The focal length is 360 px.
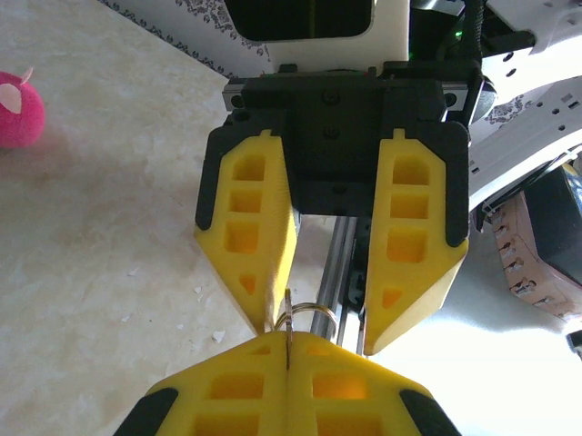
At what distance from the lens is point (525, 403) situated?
53.5 cm

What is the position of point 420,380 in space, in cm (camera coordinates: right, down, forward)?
(18.2, 21.4, 47.6)

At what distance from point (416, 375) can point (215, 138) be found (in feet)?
1.541

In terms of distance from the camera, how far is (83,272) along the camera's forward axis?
1.194 feet

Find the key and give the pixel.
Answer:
(289, 330)

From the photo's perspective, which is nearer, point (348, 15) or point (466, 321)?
point (348, 15)

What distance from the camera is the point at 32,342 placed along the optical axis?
31.1cm

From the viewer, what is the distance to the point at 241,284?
107mm

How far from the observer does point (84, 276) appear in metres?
0.362

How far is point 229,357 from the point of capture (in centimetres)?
7.6

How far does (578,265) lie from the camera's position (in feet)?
2.004

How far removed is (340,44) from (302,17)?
0.021 m

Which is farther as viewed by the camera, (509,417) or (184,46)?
(184,46)

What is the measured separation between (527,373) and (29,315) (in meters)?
0.697

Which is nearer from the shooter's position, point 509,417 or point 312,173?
point 312,173

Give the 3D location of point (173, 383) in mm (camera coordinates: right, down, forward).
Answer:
(-21, 30, 66)

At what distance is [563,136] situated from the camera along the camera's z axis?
350mm

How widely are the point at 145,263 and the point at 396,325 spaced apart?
1.158ft

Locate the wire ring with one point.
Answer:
(314,312)
